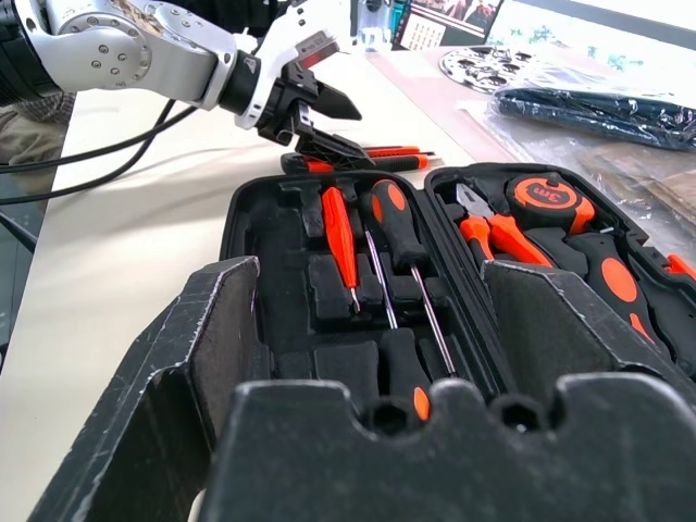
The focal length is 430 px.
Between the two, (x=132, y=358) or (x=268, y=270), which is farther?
(x=268, y=270)

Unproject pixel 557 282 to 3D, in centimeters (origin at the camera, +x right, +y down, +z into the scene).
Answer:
(3.7, 0.4, 7.4)

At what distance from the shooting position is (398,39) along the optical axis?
1066 millimetres

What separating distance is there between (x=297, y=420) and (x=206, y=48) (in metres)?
0.306

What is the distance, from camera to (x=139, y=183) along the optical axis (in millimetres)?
379

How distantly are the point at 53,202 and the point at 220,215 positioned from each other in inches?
5.57

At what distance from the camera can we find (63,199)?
1.172 feet

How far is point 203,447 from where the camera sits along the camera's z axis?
0.066m

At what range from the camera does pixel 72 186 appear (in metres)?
0.361

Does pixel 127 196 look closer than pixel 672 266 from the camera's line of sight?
No

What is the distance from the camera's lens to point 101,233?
32.7cm

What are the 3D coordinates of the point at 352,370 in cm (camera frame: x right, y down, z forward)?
(0.5, 5.7, 21.9)

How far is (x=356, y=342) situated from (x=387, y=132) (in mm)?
305

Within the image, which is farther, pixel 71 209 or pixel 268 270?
pixel 71 209

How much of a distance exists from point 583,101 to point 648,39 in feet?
1.546

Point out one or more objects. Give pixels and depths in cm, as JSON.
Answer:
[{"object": "thin all-orange screwdriver", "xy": [340, 234], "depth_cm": 29.3}]

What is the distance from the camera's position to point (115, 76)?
27.6 cm

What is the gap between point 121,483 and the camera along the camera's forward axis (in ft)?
0.183
